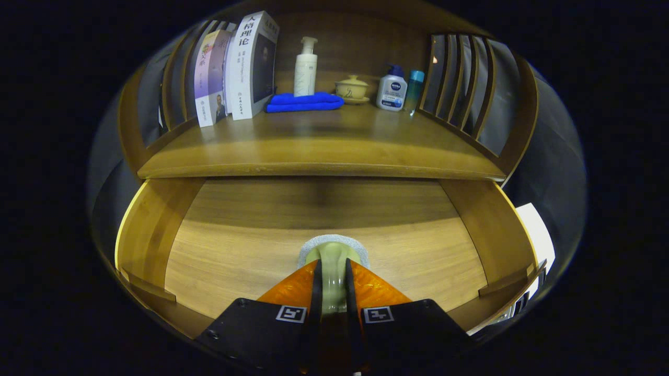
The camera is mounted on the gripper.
Tell me if the spot at [267, 201] is nearer to the camera than 15 cm.
Options: Yes | No
=> No
Depth estimate for the wooden drawer seen at [230, 245], please.
Options: 6.4 cm | 10.9 cm | 18.4 cm | 3.8 cm
=> 18.4 cm
How far do you reckon the folded blue cloth seen at [304, 102] is from the spot at [267, 201]?
Options: 20.1 cm | 34.4 cm
=> 20.1 cm
From where this photo was taken, how far away is the lidded yellow bowl seen at [352, 89]?
Options: 17.1 cm | 28.9 cm | 49.0 cm
=> 28.9 cm
